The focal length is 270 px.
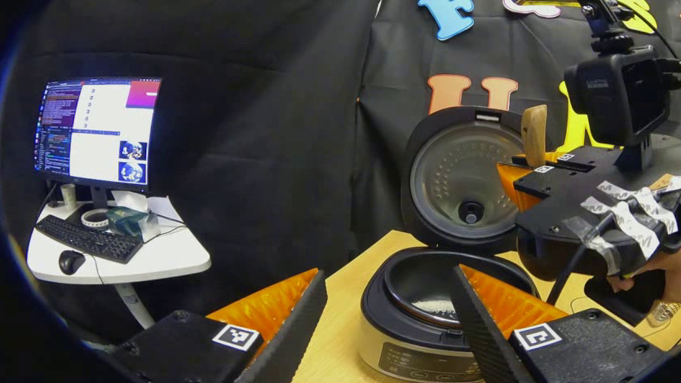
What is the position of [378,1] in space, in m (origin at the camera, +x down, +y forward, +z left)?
(-0.983, 0.870, -0.121)

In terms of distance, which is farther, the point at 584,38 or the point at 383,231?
the point at 383,231

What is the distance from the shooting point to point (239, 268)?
81.2cm

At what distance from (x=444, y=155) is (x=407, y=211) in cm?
11.0

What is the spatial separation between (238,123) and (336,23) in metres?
0.576

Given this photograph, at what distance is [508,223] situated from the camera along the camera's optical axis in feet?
1.030

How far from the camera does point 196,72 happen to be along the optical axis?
59.3 centimetres

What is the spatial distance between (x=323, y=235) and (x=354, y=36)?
0.909 m

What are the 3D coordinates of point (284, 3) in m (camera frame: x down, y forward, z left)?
(-0.709, 0.651, 0.242)

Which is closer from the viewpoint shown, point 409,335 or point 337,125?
point 409,335

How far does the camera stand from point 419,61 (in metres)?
0.829

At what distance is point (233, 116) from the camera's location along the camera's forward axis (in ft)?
2.327

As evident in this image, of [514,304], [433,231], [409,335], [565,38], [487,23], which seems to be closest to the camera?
[514,304]

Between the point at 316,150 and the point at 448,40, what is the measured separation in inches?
27.17

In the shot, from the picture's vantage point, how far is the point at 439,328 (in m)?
0.192

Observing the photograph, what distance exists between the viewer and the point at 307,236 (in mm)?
946

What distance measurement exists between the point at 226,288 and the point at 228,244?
189 mm

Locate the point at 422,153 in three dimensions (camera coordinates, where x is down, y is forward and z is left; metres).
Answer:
(-0.057, 0.326, -0.108)

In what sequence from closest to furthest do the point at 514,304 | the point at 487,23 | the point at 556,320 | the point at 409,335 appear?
the point at 556,320, the point at 514,304, the point at 409,335, the point at 487,23

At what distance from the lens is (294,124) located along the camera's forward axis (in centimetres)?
83.1

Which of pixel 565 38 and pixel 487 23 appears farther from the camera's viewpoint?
pixel 487 23

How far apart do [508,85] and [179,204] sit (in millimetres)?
1125

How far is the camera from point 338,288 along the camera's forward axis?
0.482m
